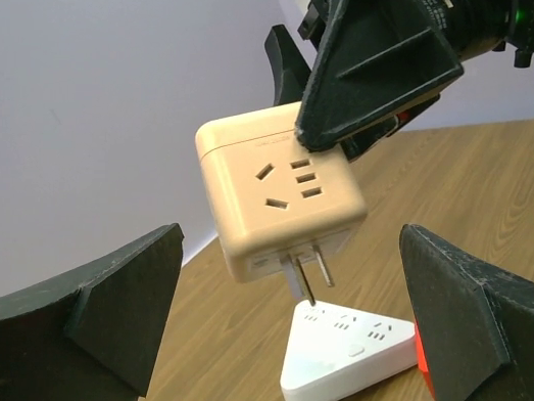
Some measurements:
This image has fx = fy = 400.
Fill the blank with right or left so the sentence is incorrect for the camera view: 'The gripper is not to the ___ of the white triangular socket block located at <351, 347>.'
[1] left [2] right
[1]
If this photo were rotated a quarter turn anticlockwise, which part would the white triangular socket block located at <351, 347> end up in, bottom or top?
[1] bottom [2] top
[2]
